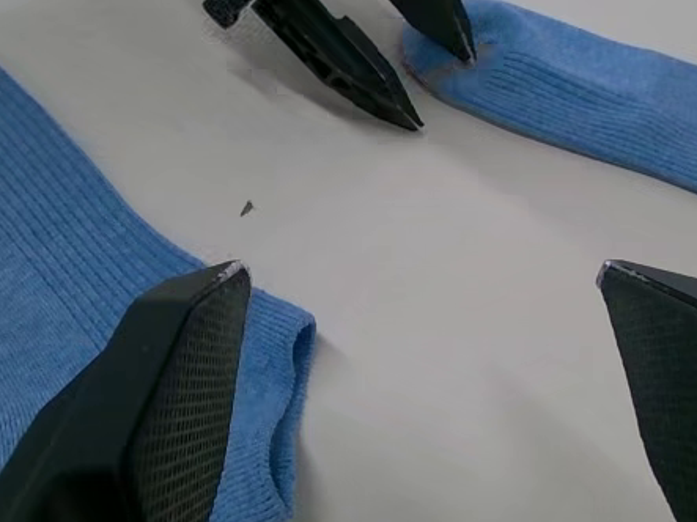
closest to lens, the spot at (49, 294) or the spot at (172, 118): the spot at (49, 294)
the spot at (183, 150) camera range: 23 cm
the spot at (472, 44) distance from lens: 24 cm
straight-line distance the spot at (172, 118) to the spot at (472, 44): 12 cm
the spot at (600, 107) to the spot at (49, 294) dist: 21 cm
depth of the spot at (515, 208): 22 cm
